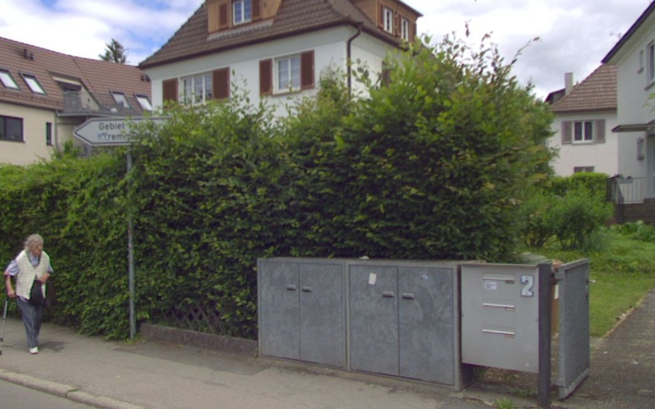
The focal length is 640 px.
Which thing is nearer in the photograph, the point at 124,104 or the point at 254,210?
the point at 254,210

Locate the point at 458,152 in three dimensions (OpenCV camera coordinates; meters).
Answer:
(1.24, -0.48, 6.28)

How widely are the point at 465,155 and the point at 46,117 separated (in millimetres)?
33837

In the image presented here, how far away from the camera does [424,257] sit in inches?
255

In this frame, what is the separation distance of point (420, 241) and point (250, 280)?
206cm

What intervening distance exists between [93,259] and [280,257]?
335 centimetres

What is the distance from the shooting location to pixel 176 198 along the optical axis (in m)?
7.86

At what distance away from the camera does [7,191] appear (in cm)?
956

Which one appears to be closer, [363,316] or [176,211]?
[363,316]

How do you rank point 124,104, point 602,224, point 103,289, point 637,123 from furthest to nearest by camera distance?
point 124,104, point 637,123, point 602,224, point 103,289

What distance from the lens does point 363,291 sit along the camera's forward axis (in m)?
6.23

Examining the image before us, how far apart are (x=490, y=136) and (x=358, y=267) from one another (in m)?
1.73

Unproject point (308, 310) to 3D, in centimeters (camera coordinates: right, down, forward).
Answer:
(-20, 107, 662)

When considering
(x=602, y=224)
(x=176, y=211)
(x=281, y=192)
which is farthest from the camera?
(x=602, y=224)

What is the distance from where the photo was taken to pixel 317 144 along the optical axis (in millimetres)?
7560

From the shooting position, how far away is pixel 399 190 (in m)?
6.56

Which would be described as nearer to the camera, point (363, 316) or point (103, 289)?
point (363, 316)

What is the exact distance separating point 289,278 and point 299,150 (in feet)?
5.34

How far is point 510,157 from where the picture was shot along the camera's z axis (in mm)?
6558

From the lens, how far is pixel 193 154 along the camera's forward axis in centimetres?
789

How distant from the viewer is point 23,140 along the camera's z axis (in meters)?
33.7

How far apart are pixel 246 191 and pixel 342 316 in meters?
1.94

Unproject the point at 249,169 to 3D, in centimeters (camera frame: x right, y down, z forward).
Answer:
(-91, -40, 739)
